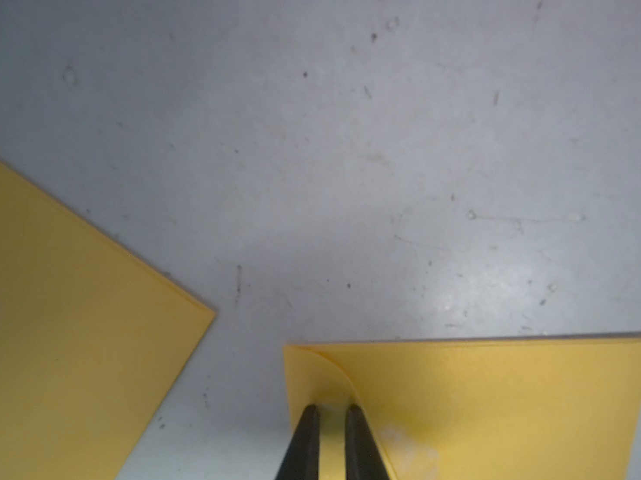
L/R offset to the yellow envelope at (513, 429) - Right: 5.8cm.
